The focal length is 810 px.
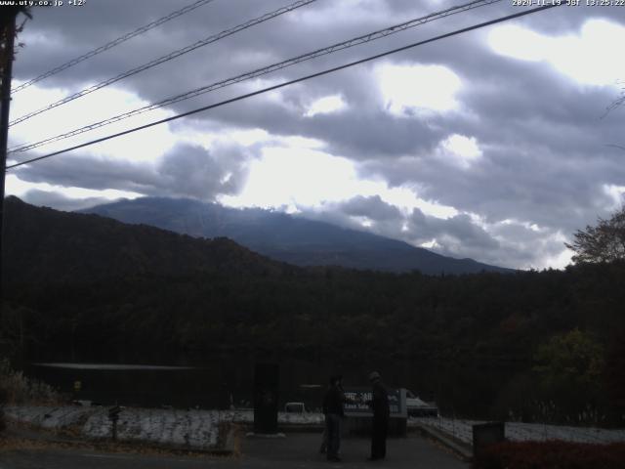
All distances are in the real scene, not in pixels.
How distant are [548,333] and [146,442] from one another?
66.6 meters

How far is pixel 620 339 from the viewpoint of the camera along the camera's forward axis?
81.4 feet

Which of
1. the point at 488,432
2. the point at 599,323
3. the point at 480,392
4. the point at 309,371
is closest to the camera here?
the point at 488,432

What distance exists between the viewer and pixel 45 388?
27094 mm

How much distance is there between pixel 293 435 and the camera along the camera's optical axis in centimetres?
1783

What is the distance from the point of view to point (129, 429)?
1764 cm

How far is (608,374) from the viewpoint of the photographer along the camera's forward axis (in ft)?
80.5

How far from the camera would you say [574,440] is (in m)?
17.5

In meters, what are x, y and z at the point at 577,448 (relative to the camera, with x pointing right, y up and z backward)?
(3.27, -2.64, -10.01)

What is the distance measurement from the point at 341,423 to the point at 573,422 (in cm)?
1466

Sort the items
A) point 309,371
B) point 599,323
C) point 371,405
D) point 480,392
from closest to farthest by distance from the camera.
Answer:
point 371,405
point 599,323
point 480,392
point 309,371

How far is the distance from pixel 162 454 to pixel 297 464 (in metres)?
2.55

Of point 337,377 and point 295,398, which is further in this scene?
point 295,398

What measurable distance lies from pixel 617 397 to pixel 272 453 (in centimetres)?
1341

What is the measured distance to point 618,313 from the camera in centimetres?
3438

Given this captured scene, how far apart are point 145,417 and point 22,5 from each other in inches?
472

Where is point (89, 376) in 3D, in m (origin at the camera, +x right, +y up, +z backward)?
(-15.14, -9.64, -55.12)

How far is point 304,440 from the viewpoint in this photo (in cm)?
1716

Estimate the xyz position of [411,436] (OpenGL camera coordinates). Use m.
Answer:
(2.20, -4.48, -18.06)

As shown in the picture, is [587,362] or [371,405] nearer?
[371,405]

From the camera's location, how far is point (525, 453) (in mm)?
9922

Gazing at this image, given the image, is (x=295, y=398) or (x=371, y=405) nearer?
(x=371, y=405)

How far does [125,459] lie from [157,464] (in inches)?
27.2
